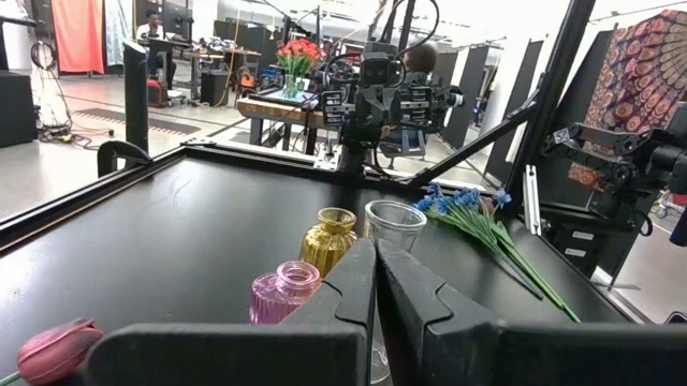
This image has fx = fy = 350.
Along the approach vector, what's the offset from the TCP to the maroon tulip? Tell me briefly.
That'd be 9.1 centimetres.
My fingers vs the maroon tulip: how far apart, left to right? Tell me briefly.
About 21.7 centimetres to the left.
